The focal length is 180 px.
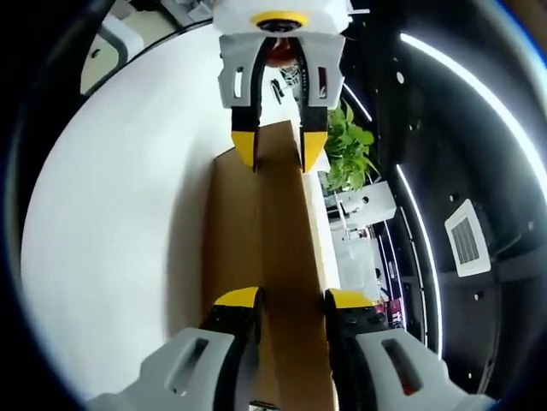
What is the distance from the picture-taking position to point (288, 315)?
10.3 cm

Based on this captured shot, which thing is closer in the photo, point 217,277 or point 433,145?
point 217,277

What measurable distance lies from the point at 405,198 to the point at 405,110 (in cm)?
240.4

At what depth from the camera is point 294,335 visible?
0.095 meters

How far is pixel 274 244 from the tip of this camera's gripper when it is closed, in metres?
0.036

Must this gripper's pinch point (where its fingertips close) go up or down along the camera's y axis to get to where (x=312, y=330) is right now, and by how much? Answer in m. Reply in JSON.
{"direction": "down", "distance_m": 0.021}

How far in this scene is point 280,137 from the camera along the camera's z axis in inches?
7.09

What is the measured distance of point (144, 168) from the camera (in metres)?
0.131

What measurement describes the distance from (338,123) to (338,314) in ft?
2.366

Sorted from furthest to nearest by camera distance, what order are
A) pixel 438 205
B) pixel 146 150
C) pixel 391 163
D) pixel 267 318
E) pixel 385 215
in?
pixel 385 215 → pixel 391 163 → pixel 438 205 → pixel 146 150 → pixel 267 318

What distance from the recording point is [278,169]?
0.161 meters

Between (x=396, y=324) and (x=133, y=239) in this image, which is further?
(x=396, y=324)

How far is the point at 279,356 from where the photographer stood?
0.091 metres

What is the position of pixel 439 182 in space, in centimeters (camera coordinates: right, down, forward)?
(260.9, -44.5, 220.9)

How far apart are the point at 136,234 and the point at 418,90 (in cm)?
336.8

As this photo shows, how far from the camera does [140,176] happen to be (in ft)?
0.415

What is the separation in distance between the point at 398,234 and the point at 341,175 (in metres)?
5.370

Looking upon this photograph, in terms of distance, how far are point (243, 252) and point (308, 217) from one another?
60 mm

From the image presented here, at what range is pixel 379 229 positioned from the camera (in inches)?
208.05

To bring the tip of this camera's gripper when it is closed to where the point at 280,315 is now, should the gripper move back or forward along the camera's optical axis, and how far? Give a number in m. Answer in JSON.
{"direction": "back", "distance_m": 0.023}

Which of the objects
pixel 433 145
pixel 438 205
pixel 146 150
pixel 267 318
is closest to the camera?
pixel 267 318

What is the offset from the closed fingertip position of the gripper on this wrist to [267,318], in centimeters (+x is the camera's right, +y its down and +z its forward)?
(-2.4, 1.9, -2.1)

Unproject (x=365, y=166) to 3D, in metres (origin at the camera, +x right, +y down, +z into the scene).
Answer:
(0.329, -0.176, 0.684)

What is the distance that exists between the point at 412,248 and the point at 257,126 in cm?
544.5

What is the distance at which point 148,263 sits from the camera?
0.379 ft

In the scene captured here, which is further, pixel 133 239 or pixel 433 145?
pixel 433 145

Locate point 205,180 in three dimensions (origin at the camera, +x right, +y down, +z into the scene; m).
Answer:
(-0.105, -0.037, 0.217)
